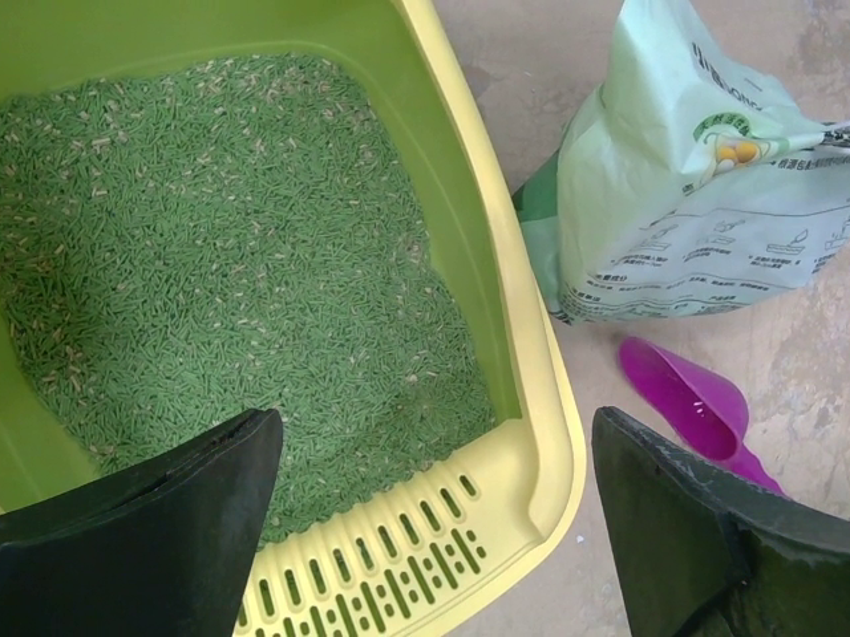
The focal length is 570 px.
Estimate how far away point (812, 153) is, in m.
0.24
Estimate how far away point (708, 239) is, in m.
0.28
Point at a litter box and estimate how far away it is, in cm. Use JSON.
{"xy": [395, 569], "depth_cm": 27.8}
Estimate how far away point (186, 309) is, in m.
0.33
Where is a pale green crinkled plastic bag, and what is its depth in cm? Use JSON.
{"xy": [703, 212], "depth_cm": 25.2}
